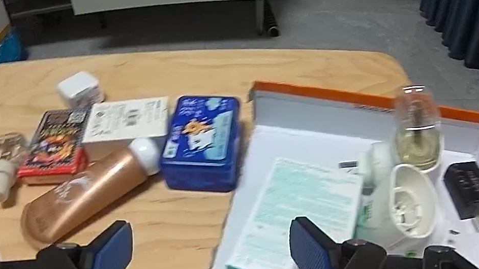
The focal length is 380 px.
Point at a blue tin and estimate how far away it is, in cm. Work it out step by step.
Location: (201, 152)
Edges: (166, 141), (239, 144)
Apparent span = √((239 − 166)² + (144 − 141)²) = 73 px
Actual span ≈ 5.9 cm
Depth = focal length × actual span ÷ apparent span = 380 × 5.9 ÷ 73 = 30.7 cm
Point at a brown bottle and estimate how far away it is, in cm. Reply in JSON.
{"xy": [62, 209], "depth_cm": 27.9}
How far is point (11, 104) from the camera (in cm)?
42.7
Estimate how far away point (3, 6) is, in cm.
116.1
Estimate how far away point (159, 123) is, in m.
0.33
